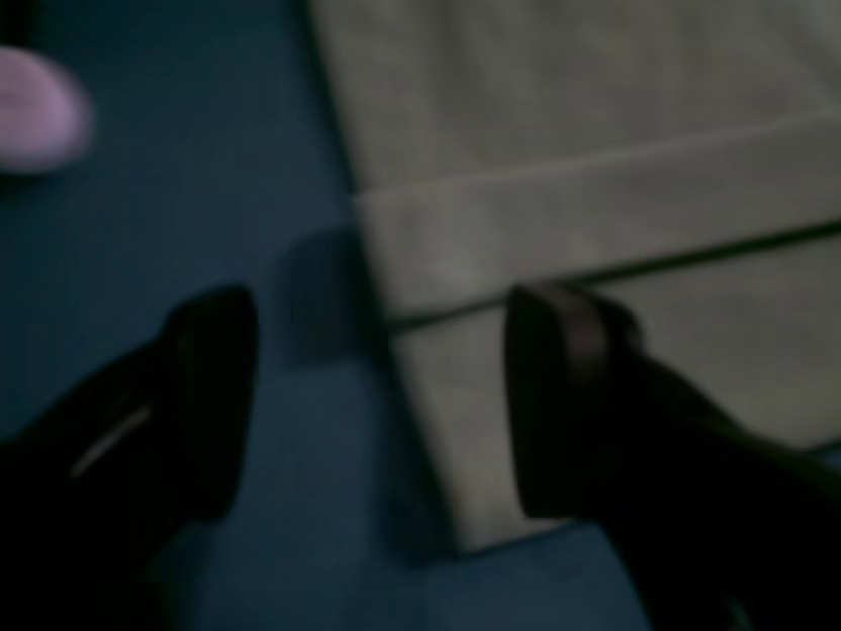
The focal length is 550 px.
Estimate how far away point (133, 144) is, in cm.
17.5
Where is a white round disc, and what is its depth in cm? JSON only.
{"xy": [8, 109], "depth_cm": 15.6}
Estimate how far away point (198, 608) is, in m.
0.163
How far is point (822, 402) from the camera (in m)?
0.183
